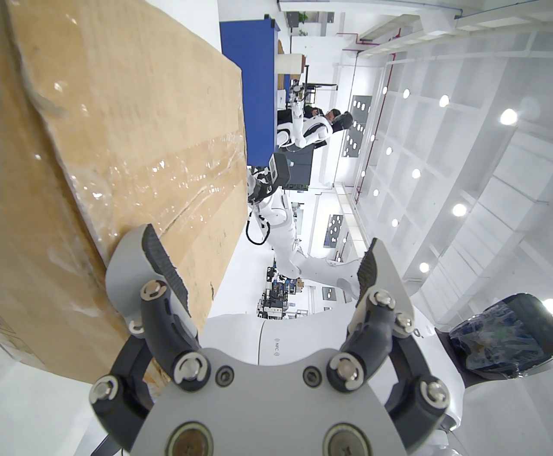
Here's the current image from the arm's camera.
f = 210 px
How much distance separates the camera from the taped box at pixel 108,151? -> Roughly 0.08 m.
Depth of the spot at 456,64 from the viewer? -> Roughly 4.22 m.
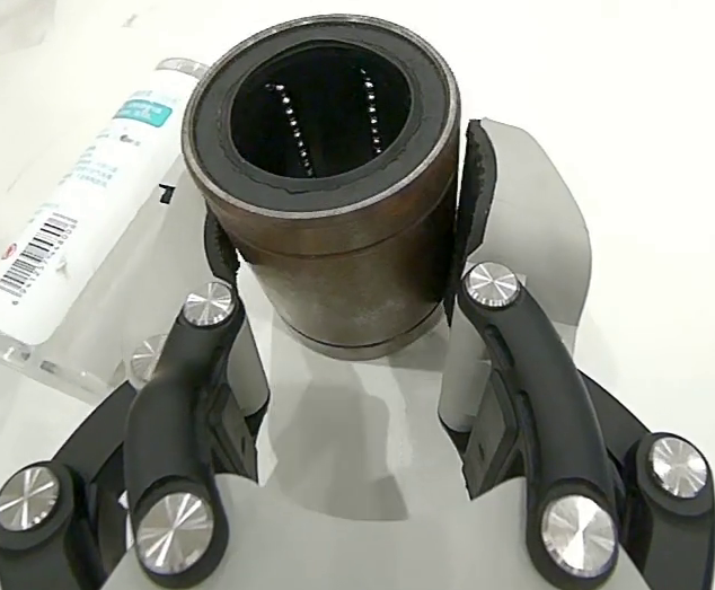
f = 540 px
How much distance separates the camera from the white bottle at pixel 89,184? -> Roughly 0.14 m.
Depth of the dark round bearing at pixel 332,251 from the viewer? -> Roughly 0.09 m.
